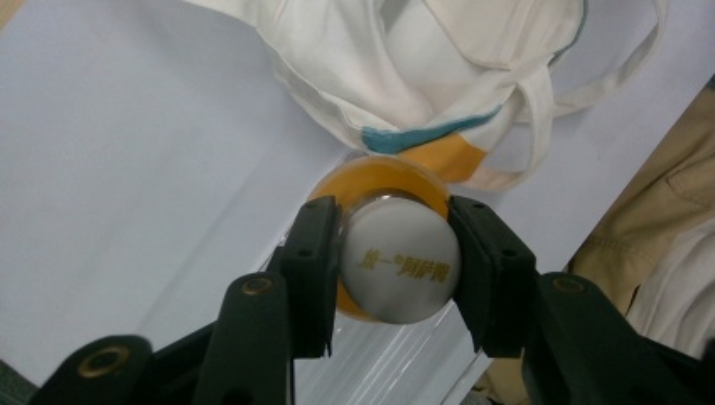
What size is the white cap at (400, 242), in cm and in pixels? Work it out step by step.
Actual span ≈ 3.1 cm
Edges: (400, 198), (400, 323)
Span in the image = 323 - 198 = 125 px
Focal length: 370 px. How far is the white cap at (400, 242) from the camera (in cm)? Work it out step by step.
Distance = focal length * actual span / span in the image = 370 * 3.1 / 125 = 9.2 cm
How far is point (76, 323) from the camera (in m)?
0.305
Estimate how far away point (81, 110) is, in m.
0.299
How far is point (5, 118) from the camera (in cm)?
29.5
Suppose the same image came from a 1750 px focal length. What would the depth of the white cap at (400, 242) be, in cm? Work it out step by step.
Distance = focal length * actual span / span in the image = 1750 * 3.1 / 125 = 43.4 cm
